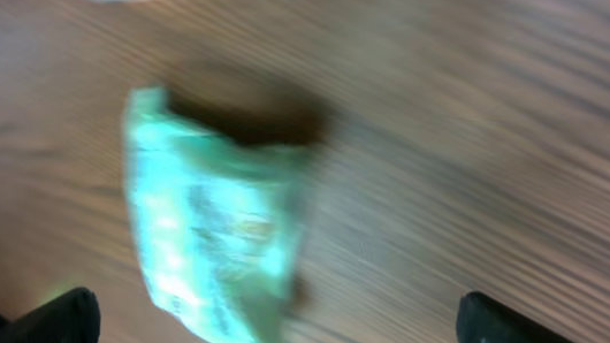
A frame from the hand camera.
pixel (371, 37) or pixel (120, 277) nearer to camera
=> Pixel (371, 37)
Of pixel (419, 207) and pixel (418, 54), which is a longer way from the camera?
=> Pixel (419, 207)
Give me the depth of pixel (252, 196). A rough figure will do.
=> 13 cm
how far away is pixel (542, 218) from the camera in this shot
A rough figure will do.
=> 13 cm
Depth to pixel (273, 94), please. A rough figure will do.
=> 14 cm
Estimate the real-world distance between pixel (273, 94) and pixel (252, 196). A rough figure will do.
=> 4 cm
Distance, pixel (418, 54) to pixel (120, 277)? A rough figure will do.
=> 21 cm
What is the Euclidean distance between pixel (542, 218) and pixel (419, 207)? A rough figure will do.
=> 4 cm
